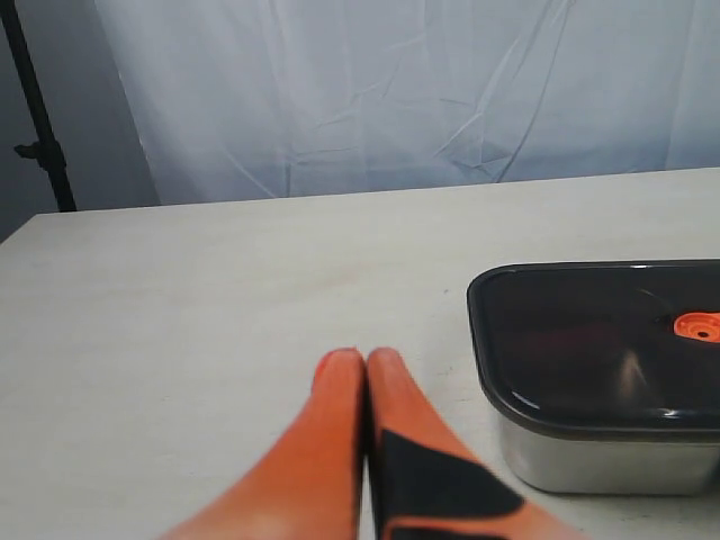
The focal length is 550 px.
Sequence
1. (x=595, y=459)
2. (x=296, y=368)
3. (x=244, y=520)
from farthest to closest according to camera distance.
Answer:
(x=296, y=368) → (x=595, y=459) → (x=244, y=520)

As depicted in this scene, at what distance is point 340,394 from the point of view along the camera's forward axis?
0.094 m

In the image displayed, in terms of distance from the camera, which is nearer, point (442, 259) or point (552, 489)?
point (552, 489)

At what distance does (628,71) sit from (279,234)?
46.2 centimetres

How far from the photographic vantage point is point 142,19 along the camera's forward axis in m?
0.669

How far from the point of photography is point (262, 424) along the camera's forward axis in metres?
0.365

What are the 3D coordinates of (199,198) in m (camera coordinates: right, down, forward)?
(-0.225, -0.066, 0.788)

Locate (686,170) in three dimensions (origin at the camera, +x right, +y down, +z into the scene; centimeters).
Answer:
(39.4, -8.9, 67.1)

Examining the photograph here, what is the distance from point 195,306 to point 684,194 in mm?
531

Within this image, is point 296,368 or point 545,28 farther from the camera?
point 545,28

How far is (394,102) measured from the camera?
70.2 centimetres

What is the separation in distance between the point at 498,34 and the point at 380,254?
1.032 feet

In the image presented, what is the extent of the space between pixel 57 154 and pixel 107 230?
0.514ft

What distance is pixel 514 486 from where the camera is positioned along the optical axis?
310 millimetres

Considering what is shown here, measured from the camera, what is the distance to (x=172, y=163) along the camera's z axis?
30.07 inches

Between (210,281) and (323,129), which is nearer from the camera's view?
(210,281)

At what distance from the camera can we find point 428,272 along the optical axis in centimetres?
51.4

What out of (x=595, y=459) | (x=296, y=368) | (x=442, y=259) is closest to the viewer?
(x=595, y=459)

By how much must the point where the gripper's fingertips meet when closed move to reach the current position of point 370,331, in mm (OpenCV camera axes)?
(8, 37, 324)

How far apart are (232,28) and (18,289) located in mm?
373

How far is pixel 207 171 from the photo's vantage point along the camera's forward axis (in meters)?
0.767

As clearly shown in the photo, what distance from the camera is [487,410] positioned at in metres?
0.361

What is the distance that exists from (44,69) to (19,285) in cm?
30.7

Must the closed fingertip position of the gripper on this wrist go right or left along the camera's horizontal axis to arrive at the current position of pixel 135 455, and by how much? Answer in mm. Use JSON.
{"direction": "left", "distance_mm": 142}

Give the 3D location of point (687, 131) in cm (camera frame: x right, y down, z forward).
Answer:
(41.8, -14.5, 71.1)

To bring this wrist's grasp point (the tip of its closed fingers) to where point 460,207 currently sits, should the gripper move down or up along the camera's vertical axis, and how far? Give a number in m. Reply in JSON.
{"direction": "up", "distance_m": 0.075}

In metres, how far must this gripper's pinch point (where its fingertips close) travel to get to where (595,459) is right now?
0.204
